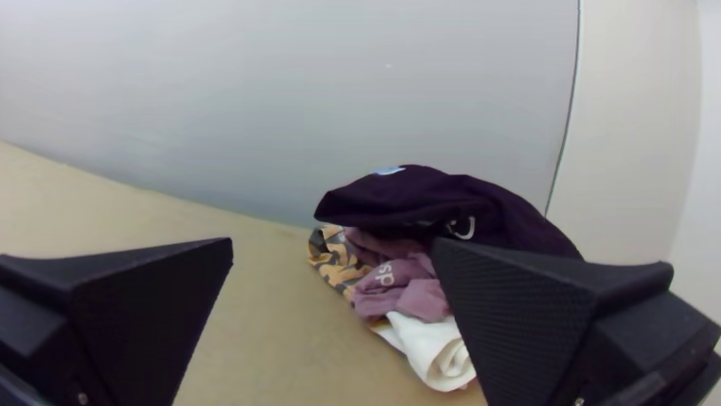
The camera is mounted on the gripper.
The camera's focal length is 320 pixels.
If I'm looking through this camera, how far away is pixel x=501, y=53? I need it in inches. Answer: 23.3 inches
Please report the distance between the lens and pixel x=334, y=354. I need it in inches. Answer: 11.1 inches
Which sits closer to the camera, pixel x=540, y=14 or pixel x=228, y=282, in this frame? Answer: Pixel x=228, y=282
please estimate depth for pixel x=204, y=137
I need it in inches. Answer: 21.8 inches
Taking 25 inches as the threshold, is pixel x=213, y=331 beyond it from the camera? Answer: No
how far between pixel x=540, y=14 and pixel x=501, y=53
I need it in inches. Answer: 6.7 inches
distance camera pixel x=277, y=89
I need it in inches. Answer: 21.7 inches
